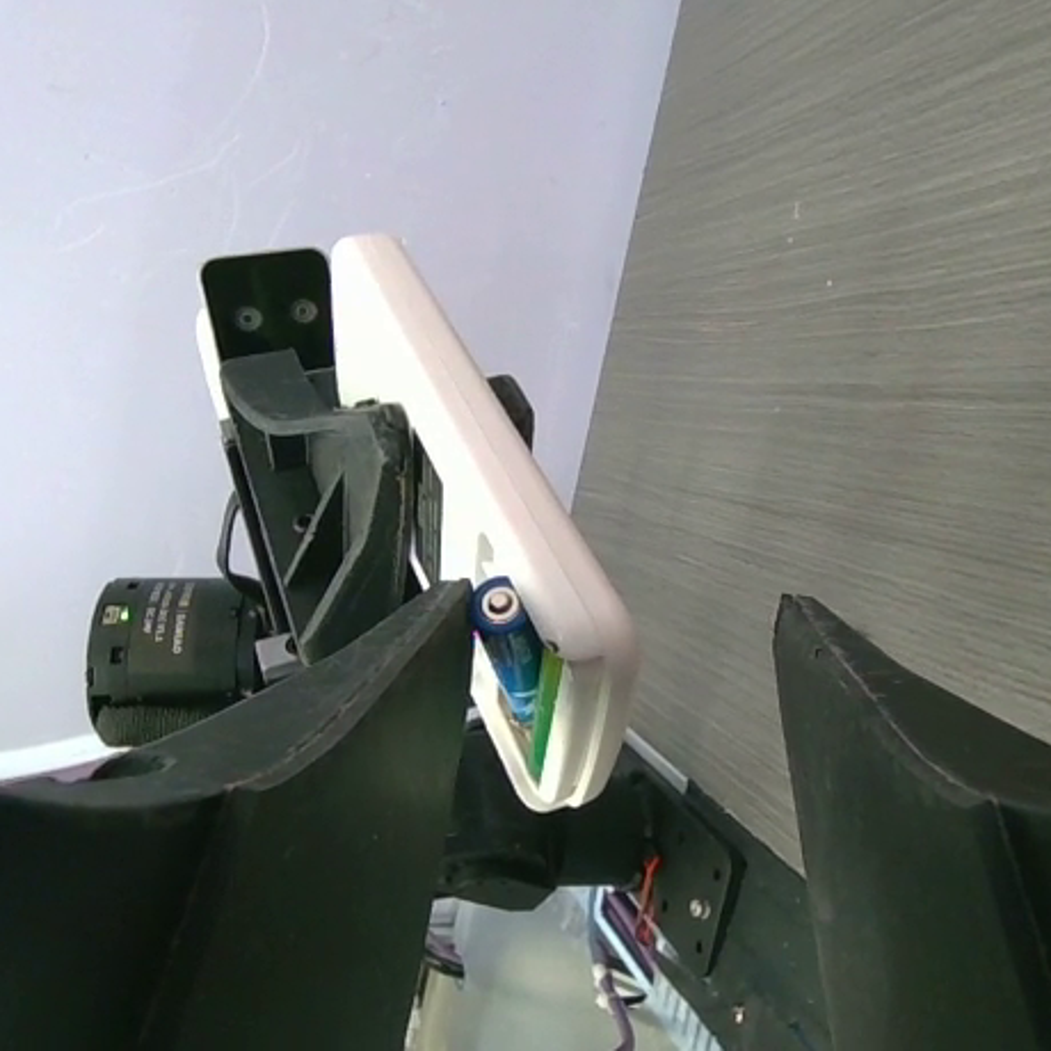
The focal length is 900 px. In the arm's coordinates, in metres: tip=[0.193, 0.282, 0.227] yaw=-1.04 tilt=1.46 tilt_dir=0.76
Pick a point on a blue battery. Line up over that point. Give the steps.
Blue battery: pixel (501, 618)
Where the gripper would land: (622, 610)
Offset right in the picture ≈ -0.004 m
Offset up in the picture ≈ -0.003 m
Picture right, in the arm's axes = (cos(yaw), sin(yaw)) = (cos(-1.04), sin(-1.04)) = (0.506, -0.862)
Picture up, in the arm's axes = (-sin(yaw), cos(yaw)) = (0.862, 0.506)
Move = offset right × picture right + offset up × picture up = -0.004 × (0.506, -0.862) + (-0.003) × (0.862, 0.506) = (-0.005, 0.002) m
Target = tip + move = (0.193, 0.282) + (-0.005, 0.002) = (0.188, 0.284) m
Length of the move = √((-0.005)² + 0.002²) = 0.005 m
Lined up before moving (within 0.02 m)? 0.005 < 0.02, so yes
